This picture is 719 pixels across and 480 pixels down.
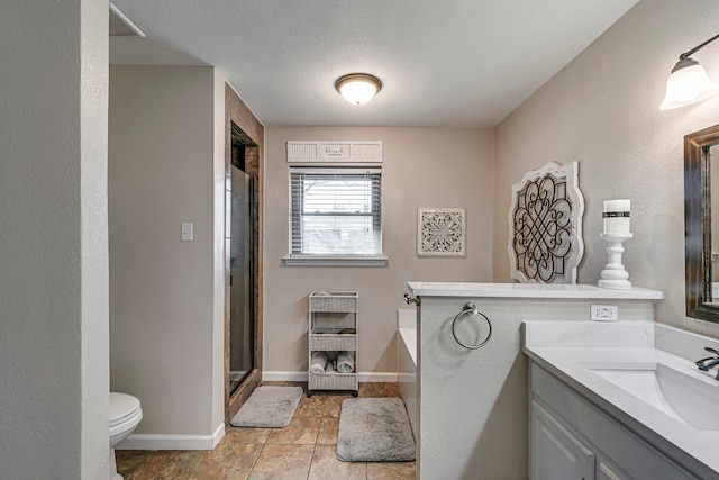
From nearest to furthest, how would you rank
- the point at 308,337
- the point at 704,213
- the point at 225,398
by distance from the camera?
the point at 704,213, the point at 225,398, the point at 308,337

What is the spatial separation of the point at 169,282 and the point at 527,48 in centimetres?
249

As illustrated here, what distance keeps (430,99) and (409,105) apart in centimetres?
18

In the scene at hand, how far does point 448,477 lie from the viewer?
57.2 inches

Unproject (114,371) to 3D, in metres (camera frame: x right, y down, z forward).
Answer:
(-1.52, 0.81, 2.04)

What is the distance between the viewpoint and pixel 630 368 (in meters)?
1.26

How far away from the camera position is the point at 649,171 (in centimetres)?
143

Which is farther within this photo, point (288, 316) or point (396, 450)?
point (288, 316)

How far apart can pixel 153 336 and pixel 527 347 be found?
2.09 metres

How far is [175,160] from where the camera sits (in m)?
2.05

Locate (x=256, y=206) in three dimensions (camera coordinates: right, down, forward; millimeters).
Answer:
(-927, -304, 2980)

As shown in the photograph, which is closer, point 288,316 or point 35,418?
point 35,418

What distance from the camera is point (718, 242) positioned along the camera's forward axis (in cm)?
116

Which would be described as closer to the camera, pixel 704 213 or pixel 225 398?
pixel 704 213

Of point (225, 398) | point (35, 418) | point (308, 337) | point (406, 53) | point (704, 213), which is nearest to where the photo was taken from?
point (35, 418)

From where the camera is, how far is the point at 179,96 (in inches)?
80.7

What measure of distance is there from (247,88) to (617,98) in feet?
7.20

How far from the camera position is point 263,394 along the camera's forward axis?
2734 mm

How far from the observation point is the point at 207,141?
2051 millimetres

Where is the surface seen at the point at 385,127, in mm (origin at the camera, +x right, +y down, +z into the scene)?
(244, -1039, 3057)

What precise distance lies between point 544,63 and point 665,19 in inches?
25.8

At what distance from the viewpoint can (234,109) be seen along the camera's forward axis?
2369 mm

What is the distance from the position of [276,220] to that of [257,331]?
3.32 ft
